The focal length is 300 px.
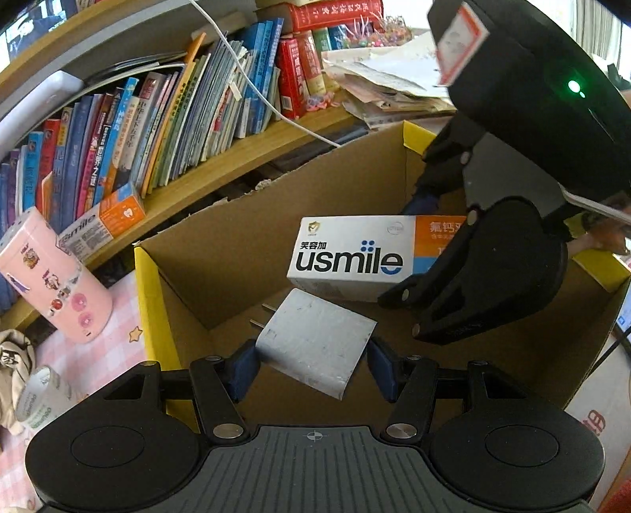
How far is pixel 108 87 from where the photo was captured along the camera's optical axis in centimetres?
27.3

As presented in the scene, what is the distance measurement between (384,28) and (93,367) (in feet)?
2.257

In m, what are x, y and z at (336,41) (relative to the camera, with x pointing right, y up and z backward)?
(0.038, 0.392, -0.435)

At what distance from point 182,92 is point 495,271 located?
0.423m

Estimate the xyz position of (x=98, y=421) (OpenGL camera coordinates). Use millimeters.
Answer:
(-55, -40, -51)

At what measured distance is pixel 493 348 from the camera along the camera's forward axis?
0.194 m

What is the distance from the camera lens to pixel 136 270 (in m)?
0.164

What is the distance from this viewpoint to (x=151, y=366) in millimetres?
85

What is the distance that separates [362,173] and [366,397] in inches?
7.07

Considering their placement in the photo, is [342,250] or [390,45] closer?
[342,250]

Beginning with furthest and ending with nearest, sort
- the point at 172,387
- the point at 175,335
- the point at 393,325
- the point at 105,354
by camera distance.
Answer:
the point at 105,354 → the point at 393,325 → the point at 175,335 → the point at 172,387

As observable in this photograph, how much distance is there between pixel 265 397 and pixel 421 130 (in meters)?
0.250

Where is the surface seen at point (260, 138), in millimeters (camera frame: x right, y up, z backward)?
(-88, 189, -442)

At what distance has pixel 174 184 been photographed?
1.307 feet

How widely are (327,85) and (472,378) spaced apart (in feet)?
1.724

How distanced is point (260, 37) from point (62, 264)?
0.415m

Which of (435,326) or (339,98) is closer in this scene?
(435,326)

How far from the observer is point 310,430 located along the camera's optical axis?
0.059 metres

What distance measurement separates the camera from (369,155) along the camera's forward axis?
23.7cm

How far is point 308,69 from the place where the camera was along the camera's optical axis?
44.6cm

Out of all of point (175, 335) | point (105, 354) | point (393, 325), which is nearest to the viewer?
point (175, 335)

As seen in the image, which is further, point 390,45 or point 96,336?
point 390,45

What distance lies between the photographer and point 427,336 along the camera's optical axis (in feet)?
0.438
